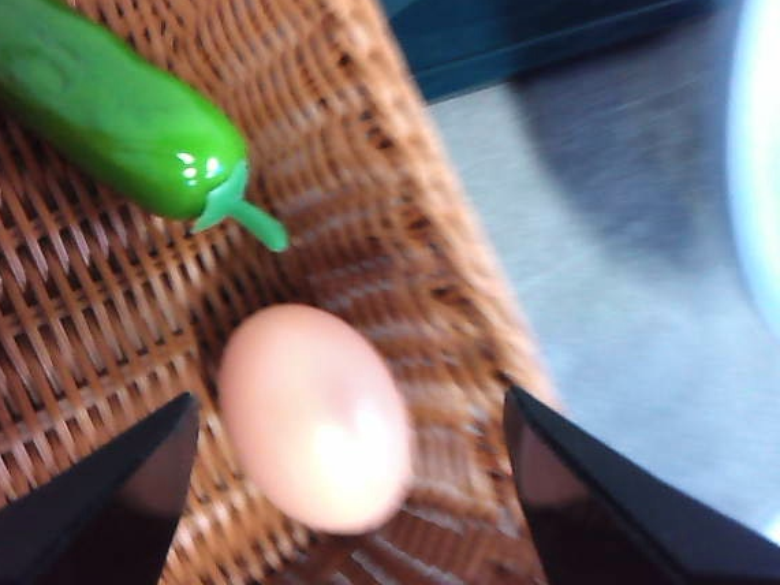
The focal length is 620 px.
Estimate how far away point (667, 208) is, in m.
0.276
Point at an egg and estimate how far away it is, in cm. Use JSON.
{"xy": [317, 413], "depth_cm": 14.8}
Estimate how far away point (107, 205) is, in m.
0.168
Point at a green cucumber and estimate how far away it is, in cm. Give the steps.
Pixel: (71, 73)
Opposite edges: (56, 146), (126, 45)
Size in the image = √((126 − 56)² + (146 − 45)²) = 123 px
Actual size ≈ 2.9 cm
Depth = focal length × actual size / size in the image = 620 × 2.9 / 123 = 14.6 cm
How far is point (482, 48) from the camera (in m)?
0.240
